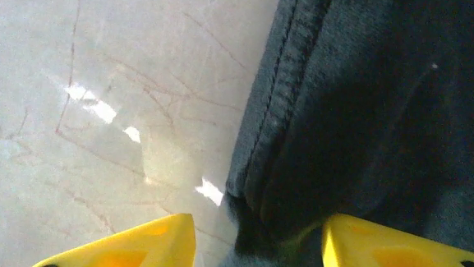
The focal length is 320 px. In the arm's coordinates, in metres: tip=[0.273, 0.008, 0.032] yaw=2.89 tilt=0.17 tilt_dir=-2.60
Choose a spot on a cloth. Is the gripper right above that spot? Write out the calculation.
Cloth: at (384, 119)
Spot straight below the gripper: (258, 230)
Offset right in the picture ≈ 0.032 m
Offset up in the picture ≈ 0.034 m
Picture right, in the arm's axes = (cos(yaw), sin(yaw)) = (cos(2.89), sin(2.89)) = (-0.969, 0.249)
Picture up, in the arm's axes = (-sin(yaw), cos(yaw)) = (-0.249, -0.969)
Move = offset right × picture right + offset up × picture up = 0.032 × (-0.969, 0.249) + 0.034 × (-0.249, -0.969) = (-0.039, -0.025) m
Target = tip + move = (0.273, 0.008) + (-0.039, -0.025) = (0.234, -0.017) m
Length of the move = √((-0.039)² + (-0.025)²) = 0.046 m
Lined up (within 0.02 m)? 0.046 ≥ 0.02, so no
